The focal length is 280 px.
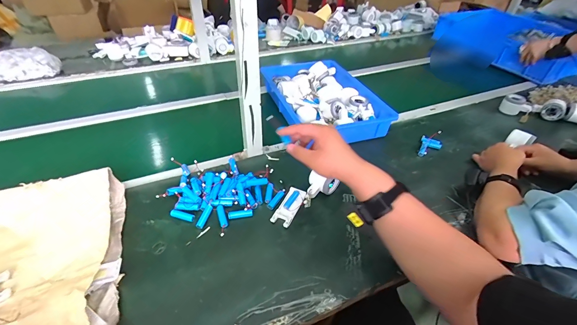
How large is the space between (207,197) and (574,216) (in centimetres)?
63.6

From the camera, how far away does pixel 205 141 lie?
1.394 meters

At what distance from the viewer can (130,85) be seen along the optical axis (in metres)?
1.153

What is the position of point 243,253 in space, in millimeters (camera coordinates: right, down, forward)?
(-84, 170, 529)

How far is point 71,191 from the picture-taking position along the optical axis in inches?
20.12

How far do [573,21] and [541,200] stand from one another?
1.416 meters

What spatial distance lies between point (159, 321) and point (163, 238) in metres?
0.159

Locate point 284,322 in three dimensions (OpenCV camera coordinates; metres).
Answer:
(-0.006, 0.249, 0.439)

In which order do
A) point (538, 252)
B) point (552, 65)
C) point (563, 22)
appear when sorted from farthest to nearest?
point (563, 22) > point (552, 65) > point (538, 252)

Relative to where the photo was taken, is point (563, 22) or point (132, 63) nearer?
point (132, 63)

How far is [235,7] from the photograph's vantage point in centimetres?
50.3

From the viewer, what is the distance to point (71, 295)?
1.331 feet

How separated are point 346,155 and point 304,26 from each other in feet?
3.790

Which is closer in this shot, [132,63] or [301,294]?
[301,294]

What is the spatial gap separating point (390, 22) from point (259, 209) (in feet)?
4.524

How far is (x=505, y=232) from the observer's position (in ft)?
1.631

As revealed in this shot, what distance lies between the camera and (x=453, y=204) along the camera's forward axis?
0.622 meters

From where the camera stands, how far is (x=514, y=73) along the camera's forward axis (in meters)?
1.126

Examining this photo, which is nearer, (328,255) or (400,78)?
(328,255)

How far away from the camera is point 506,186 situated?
1.912 feet

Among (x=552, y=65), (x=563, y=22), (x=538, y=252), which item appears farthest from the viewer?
(x=563, y=22)

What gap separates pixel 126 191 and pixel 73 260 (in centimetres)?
18.7

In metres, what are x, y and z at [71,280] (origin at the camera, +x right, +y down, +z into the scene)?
(-0.332, 0.181, 0.432)
